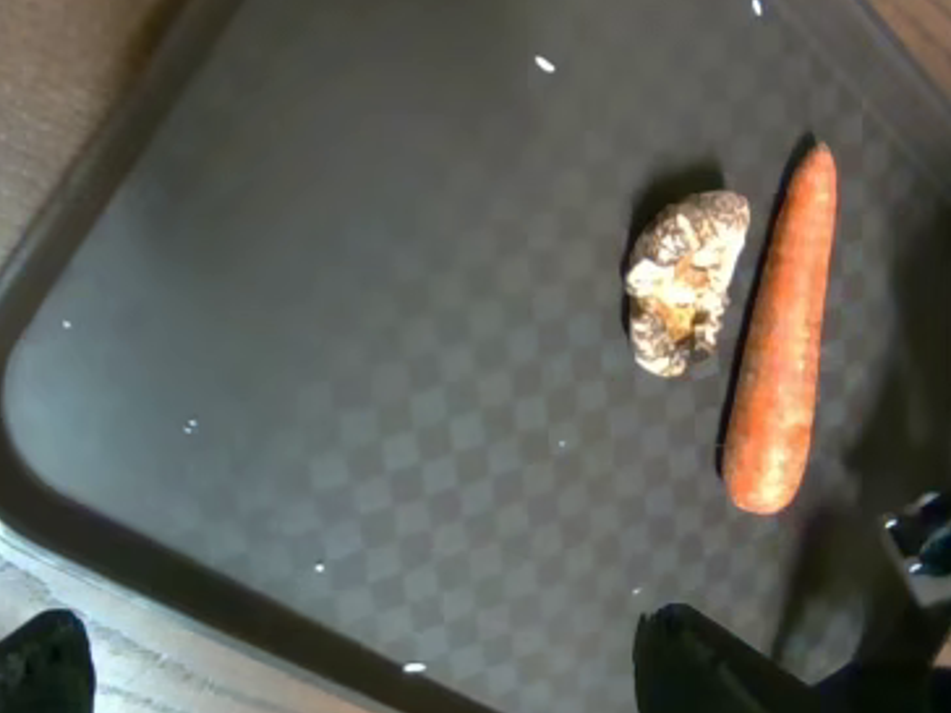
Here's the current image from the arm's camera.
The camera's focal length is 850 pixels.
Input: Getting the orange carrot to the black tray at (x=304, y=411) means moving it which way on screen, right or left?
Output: left
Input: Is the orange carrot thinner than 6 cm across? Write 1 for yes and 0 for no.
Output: 1
